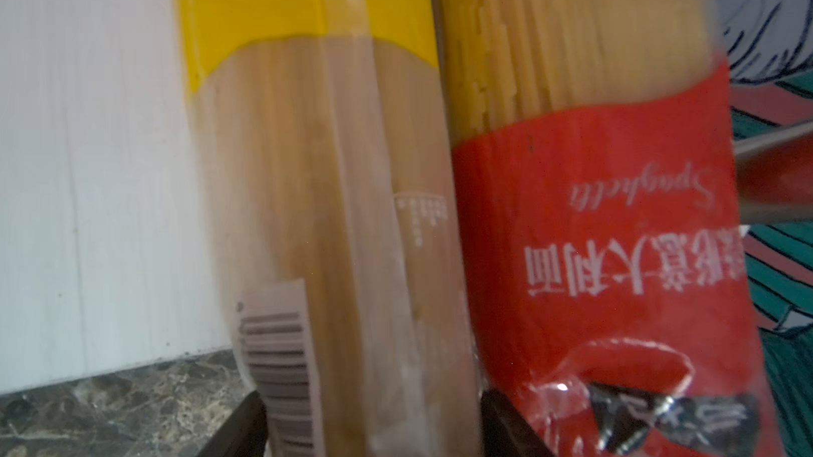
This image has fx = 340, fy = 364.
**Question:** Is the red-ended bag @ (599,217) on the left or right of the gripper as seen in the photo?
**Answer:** right

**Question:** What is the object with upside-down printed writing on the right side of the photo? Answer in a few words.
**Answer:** a packet of spaghetti

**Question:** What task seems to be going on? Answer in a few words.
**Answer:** picking up or placing pasta packets

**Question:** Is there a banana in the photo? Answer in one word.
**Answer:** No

